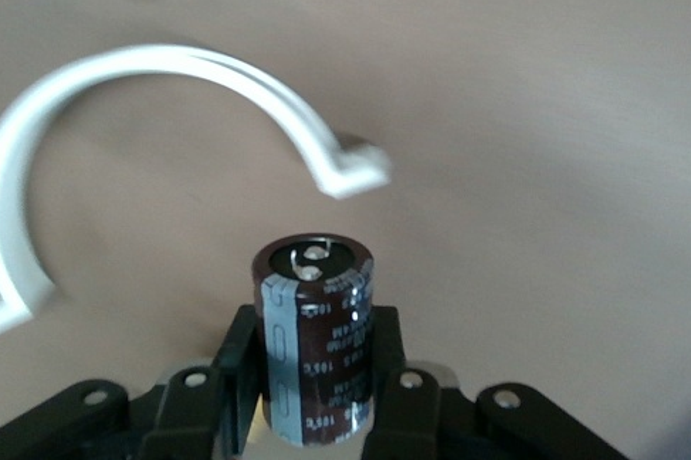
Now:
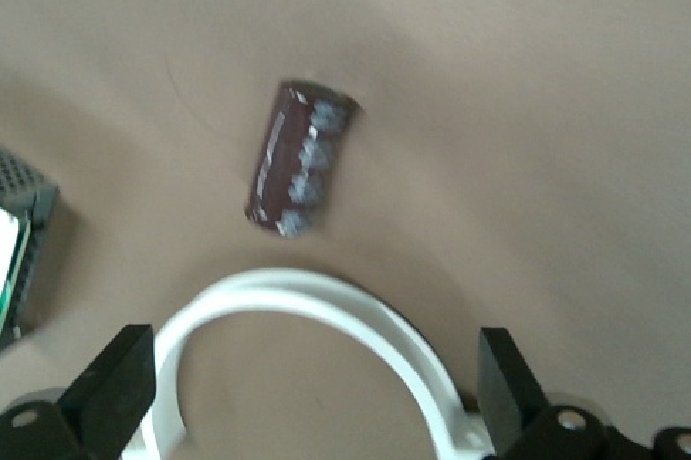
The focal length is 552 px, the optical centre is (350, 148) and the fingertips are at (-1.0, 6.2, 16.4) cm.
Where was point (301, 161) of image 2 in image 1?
out of view
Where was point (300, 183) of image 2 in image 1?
out of view
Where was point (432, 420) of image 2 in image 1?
[311, 153]
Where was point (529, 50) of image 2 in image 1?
out of view
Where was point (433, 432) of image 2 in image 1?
[313, 163]
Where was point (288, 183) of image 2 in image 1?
out of view
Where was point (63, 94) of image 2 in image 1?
out of view
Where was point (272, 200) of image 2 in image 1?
out of view
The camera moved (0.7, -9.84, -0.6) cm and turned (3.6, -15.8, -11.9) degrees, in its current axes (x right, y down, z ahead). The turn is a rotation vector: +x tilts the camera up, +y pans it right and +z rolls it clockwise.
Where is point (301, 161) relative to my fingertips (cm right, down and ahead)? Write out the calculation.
In image 1: out of view, so can't triangulate
Depth by eye ≈ 22.0 cm
Right of the camera = (x − centre x) × depth ÷ focal length = (301 − 350) × 22.0 ÷ 552 = -2.0 cm
Down from the camera = (y − centre y) × depth ÷ focal length = (161 − 148) × 22.0 ÷ 552 = 0.5 cm
Offset = (right, down, depth) − fingertips = (-2.0, 0.5, 22.0) − (-1.0, 6.2, 16.4) = (-1.0, -5.7, 5.6) cm
Between the fingers? no
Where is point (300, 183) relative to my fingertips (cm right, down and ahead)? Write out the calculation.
In image 1: out of view, so can't triangulate
Depth by eye ≈ 22.4 cm
Right of the camera = (x − centre x) × depth ÷ focal length = (300 − 350) × 22.4 ÷ 552 = -2.0 cm
Down from the camera = (y − centre y) × depth ÷ focal length = (183 − 148) × 22.4 ÷ 552 = 1.4 cm
Offset = (right, down, depth) − fingertips = (-2.0, 1.4, 22.4) − (-1.0, 6.2, 16.4) = (-1.0, -4.8, 6.0) cm
Between the fingers? no
